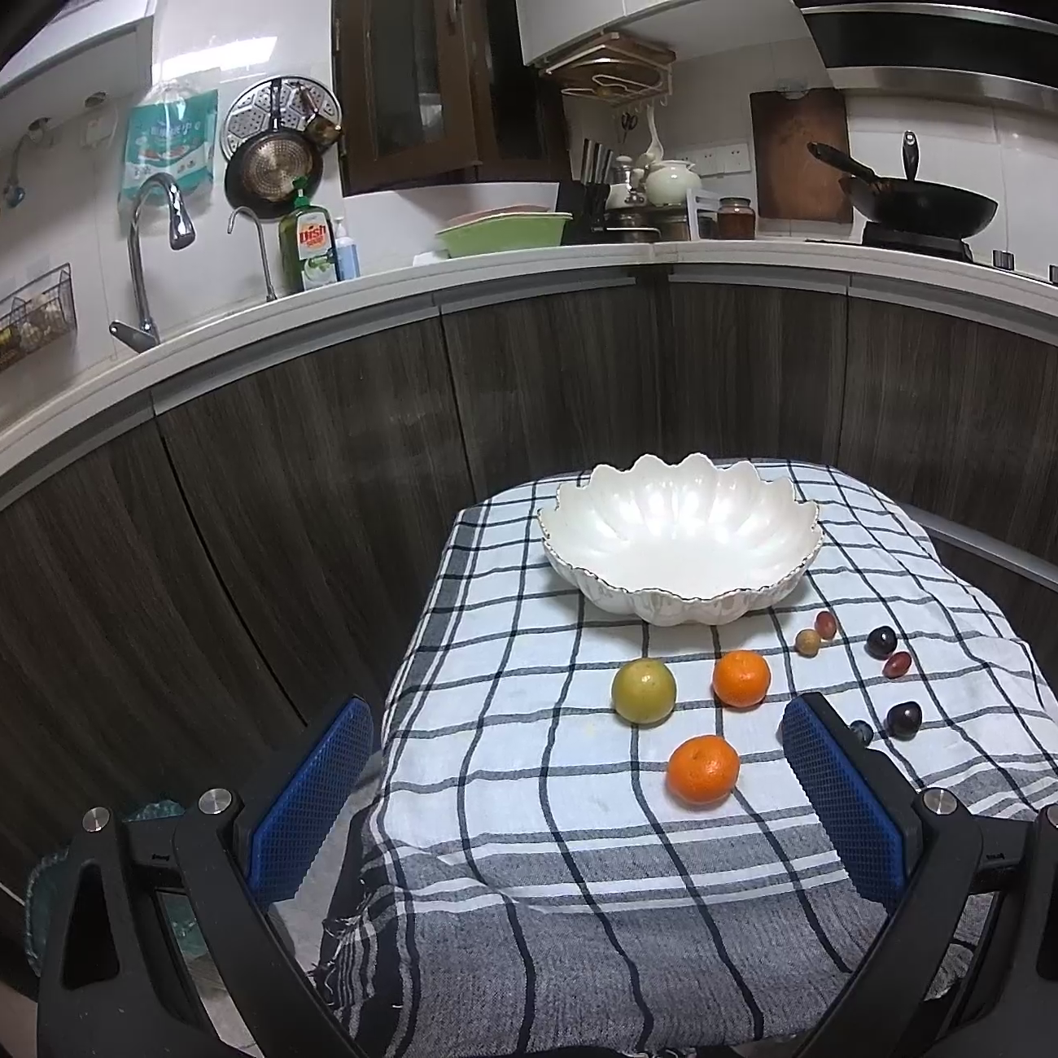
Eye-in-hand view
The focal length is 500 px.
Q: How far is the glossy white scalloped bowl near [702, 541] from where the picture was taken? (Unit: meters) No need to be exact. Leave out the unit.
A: 0.55
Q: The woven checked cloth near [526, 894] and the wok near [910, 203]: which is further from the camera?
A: wok
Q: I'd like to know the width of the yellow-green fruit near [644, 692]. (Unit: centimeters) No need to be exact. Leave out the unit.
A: 5
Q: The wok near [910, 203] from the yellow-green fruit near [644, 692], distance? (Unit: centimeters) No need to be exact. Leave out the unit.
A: 88
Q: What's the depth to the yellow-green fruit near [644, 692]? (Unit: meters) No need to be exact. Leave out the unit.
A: 0.34
